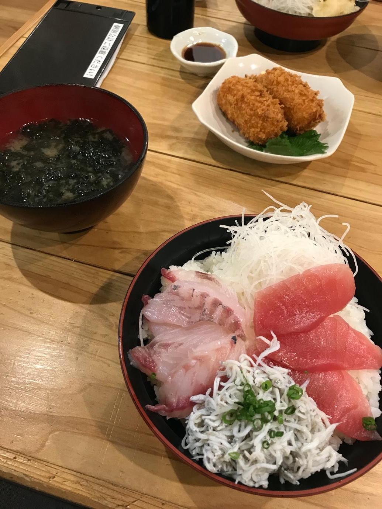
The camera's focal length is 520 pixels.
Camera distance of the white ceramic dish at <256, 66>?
Roughly 20.4 inches.
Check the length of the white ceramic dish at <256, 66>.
5.8 inches or so.
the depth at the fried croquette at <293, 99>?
The depth is 18.4 inches.
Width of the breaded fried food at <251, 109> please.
I'd estimate 1.6 inches.
